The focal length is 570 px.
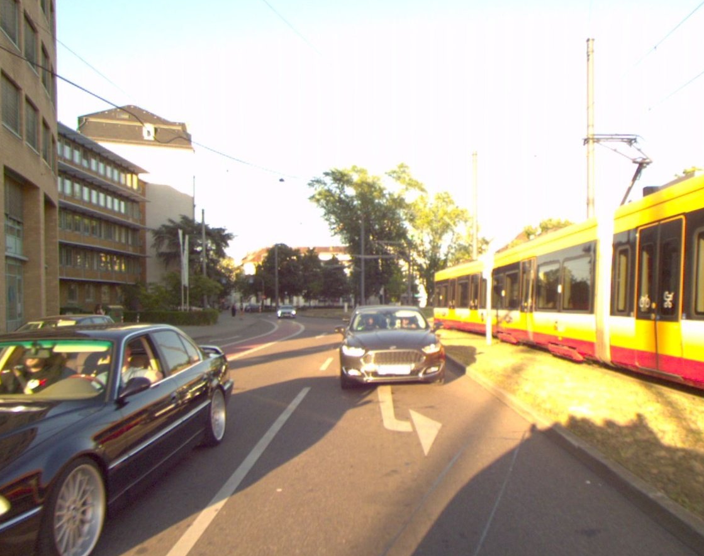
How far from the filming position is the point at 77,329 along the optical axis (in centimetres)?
1351

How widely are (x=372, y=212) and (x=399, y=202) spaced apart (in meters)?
4.02

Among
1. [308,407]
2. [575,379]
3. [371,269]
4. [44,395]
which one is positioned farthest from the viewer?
[371,269]

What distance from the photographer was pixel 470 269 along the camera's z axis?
25.1 meters

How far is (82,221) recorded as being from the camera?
175ft

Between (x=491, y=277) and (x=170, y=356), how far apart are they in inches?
573

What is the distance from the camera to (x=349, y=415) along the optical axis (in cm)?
843

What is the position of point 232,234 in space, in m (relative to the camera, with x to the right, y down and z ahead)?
(-13.54, -4.78, 67.25)

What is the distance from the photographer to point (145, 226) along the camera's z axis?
2504 inches

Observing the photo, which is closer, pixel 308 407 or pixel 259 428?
pixel 259 428

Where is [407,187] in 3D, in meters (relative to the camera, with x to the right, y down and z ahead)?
(7.86, -12.22, 78.75)

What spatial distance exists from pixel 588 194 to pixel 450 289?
9.51 m

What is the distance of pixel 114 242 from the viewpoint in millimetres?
58961

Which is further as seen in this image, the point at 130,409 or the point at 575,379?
the point at 575,379

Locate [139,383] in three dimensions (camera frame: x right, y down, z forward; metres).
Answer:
(-1.93, 0.97, 5.31)

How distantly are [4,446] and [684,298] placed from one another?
8348mm

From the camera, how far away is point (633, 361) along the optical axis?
31.5ft

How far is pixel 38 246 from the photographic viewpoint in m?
26.6

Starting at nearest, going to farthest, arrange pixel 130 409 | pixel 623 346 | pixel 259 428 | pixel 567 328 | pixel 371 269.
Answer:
1. pixel 130 409
2. pixel 259 428
3. pixel 623 346
4. pixel 567 328
5. pixel 371 269

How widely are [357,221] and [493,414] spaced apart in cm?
6763

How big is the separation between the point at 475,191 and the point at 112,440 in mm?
34643

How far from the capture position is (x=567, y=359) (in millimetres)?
13280

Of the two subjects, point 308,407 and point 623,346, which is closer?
point 308,407
